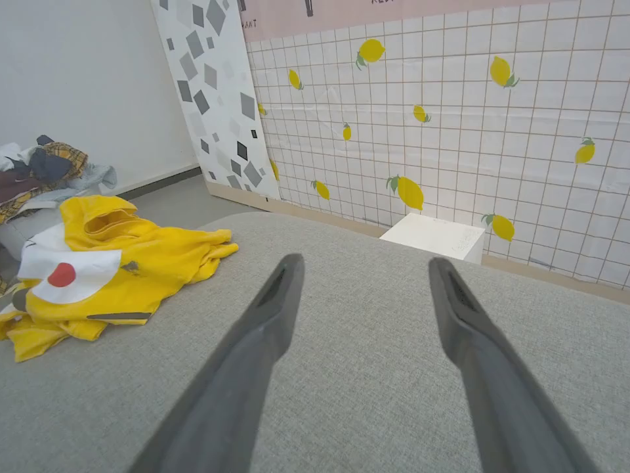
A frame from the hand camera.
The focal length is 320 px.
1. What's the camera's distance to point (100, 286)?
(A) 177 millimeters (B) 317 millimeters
B
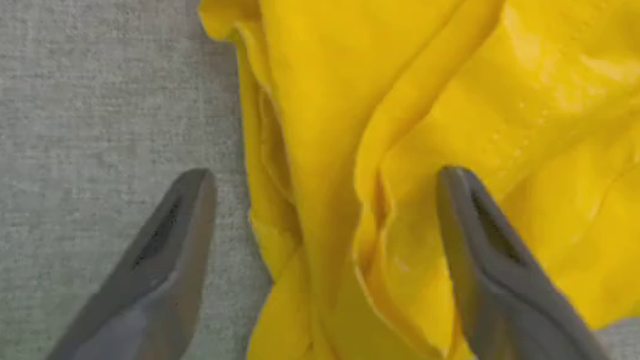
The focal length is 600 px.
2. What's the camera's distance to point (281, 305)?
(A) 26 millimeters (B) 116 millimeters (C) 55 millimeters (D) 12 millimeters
B
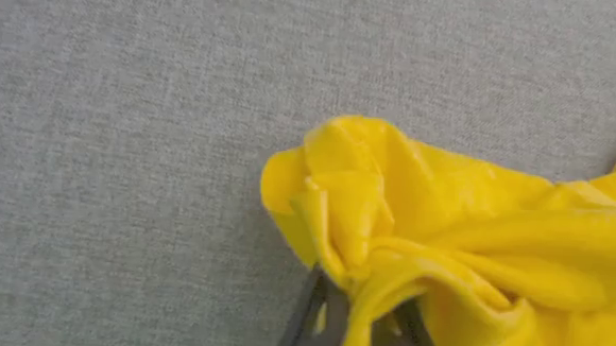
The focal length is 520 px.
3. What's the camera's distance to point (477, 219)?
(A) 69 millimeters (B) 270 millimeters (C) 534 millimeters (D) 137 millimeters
D
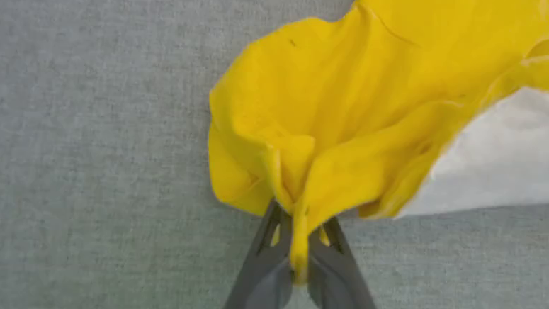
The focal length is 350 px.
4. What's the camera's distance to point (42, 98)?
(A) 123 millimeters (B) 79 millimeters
A
